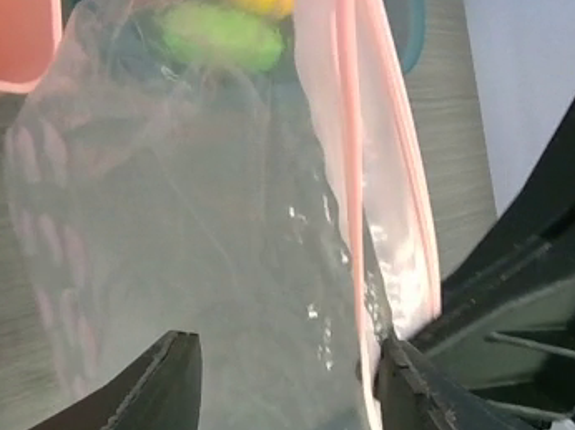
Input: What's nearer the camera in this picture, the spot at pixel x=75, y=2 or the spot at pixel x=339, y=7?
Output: the spot at pixel x=339, y=7
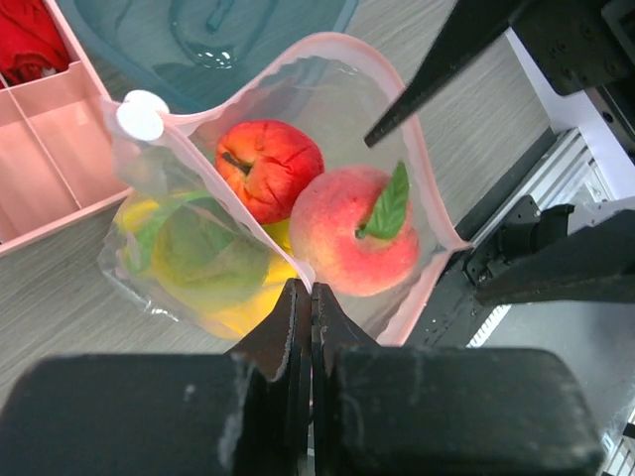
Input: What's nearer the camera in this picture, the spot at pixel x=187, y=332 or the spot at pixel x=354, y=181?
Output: the spot at pixel x=354, y=181
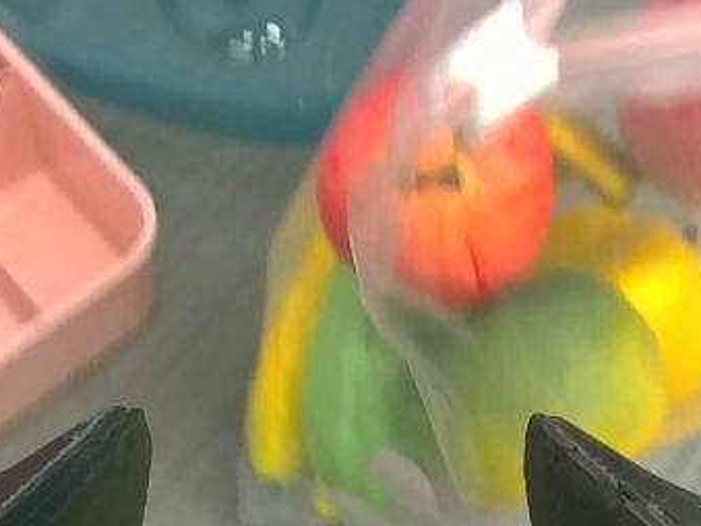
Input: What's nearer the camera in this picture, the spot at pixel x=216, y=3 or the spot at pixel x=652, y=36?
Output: the spot at pixel x=652, y=36
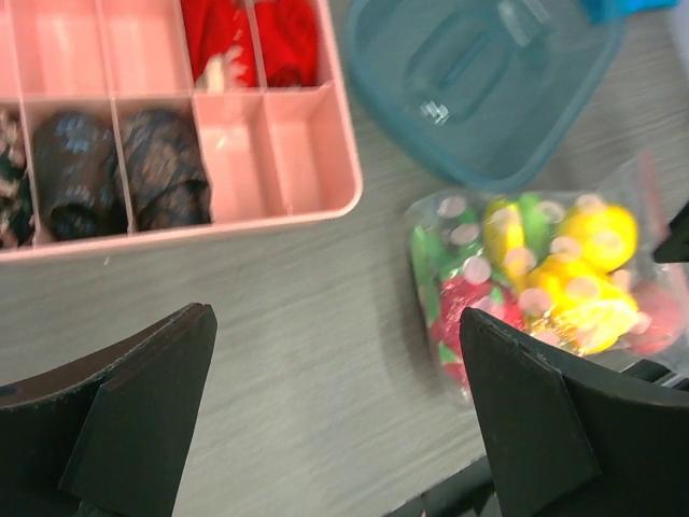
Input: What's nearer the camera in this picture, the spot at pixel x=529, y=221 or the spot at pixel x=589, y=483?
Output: the spot at pixel x=589, y=483
